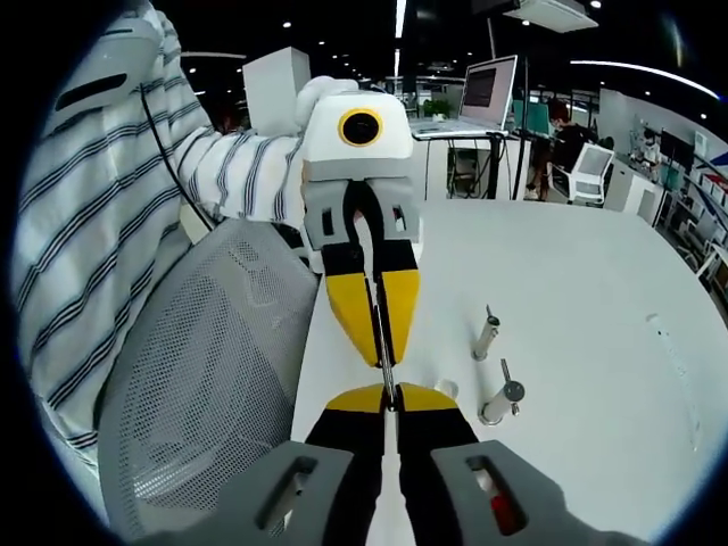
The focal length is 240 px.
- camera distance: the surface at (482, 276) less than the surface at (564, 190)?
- yes
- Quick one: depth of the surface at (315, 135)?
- 130 mm, roughly.
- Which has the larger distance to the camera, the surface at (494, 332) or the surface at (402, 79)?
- The surface at (402, 79) is the more distant one.
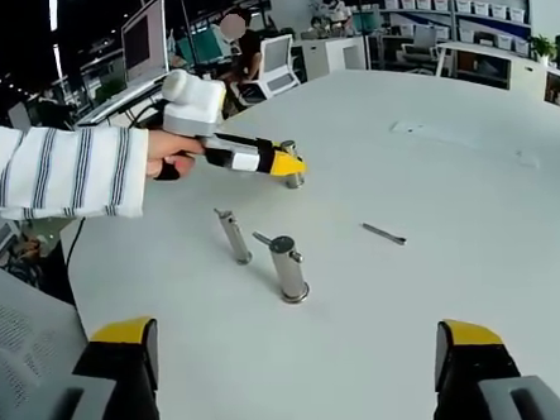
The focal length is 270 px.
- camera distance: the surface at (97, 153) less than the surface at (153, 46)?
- yes
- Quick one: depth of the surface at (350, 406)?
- 145 mm, roughly.
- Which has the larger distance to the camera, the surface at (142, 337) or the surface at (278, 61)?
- The surface at (278, 61) is the more distant one.
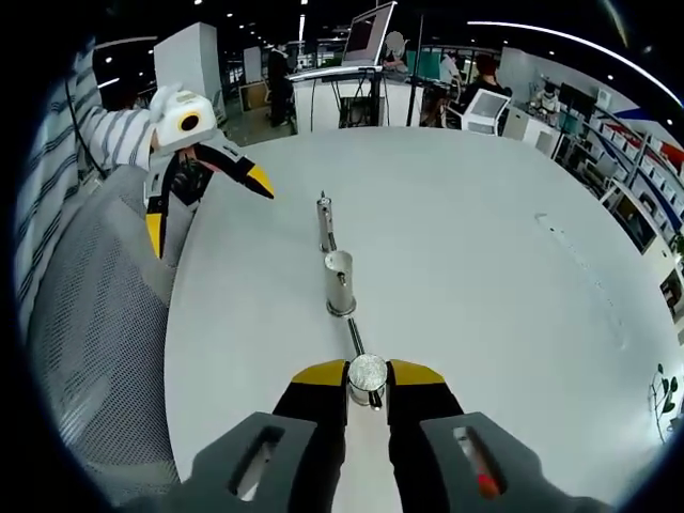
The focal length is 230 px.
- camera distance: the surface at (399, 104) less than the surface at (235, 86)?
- yes
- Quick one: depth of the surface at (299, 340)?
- 181 mm, roughly.
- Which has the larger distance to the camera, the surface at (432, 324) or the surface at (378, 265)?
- The surface at (378, 265) is the more distant one.
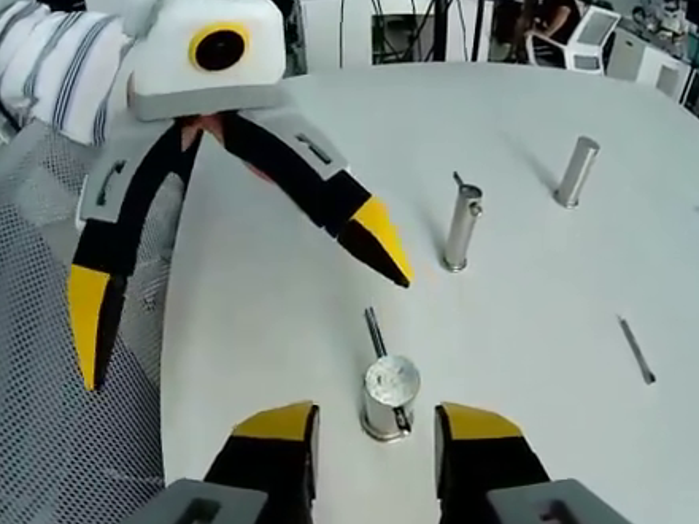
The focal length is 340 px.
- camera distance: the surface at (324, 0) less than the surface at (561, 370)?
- no
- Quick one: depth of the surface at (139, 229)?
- 133 mm, roughly.
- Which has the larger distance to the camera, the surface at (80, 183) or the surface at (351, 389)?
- The surface at (80, 183) is the more distant one.
